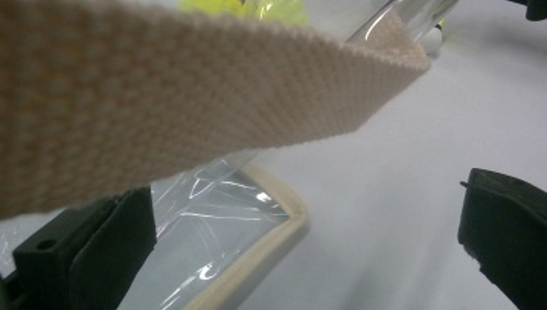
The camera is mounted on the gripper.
In this photo, of pixel (540,80) and pixel (500,202), the one closer to the camera is pixel (500,202).
Checking pixel (367,304) against pixel (396,229), the one with less depth is pixel (367,304).
From the lens, pixel (157,264) is about 146 millimetres away.
The depth gap between pixel (518,272) and the farther pixel (502,86) is 235 millimetres.
Pixel (367,304) and pixel (500,202) are 91 millimetres apart.
The vector from pixel (396,229) to pixel (540,80) has a length of 270 millimetres.
